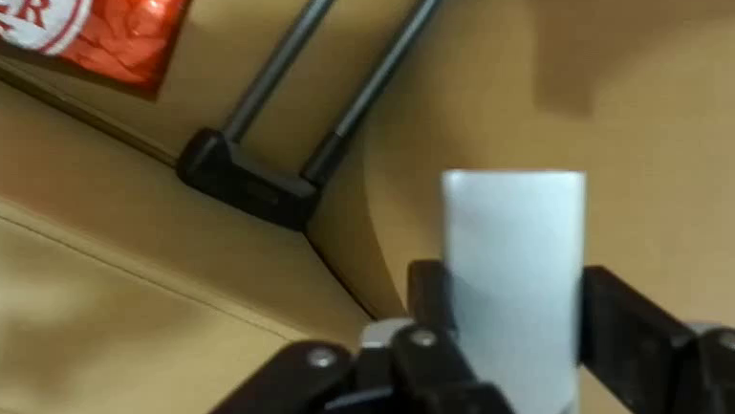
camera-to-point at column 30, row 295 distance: 32.3 centimetres
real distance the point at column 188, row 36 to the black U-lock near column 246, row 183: 12.3 centimetres
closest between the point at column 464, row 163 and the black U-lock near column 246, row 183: the point at column 464, row 163
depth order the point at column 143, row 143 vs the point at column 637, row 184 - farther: the point at column 143, row 143
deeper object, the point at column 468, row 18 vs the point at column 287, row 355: the point at column 468, row 18
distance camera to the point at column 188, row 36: 54.0 centimetres
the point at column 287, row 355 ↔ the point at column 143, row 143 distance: 48.6 centimetres
